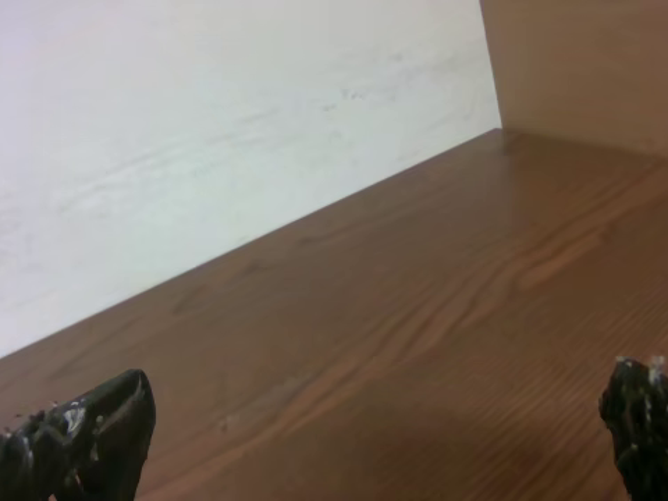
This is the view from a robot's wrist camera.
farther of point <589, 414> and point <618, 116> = point <618, 116>
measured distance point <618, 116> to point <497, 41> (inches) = 8.7
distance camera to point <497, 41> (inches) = 25.6
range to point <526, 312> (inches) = 13.8
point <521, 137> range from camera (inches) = 26.6
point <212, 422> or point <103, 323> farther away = point <103, 323>
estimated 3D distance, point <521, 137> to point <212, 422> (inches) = 23.1
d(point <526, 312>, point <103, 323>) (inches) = 18.7
